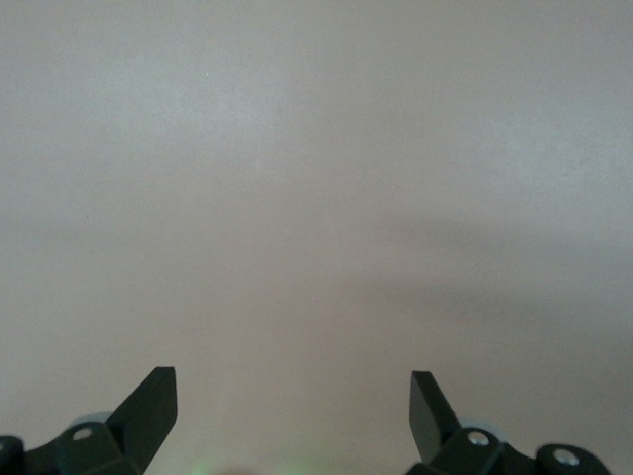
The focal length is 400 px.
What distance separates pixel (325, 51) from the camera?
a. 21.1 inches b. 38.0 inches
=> a. 21.1 inches
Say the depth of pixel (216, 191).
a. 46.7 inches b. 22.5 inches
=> b. 22.5 inches
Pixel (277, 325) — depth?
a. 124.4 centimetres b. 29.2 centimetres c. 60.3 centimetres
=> c. 60.3 centimetres
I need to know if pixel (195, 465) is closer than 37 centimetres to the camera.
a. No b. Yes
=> a. No
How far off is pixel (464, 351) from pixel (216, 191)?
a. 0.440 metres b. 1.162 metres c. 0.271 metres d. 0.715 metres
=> a. 0.440 metres
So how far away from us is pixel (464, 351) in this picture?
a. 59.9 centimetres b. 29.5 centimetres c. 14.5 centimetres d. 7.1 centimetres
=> a. 59.9 centimetres
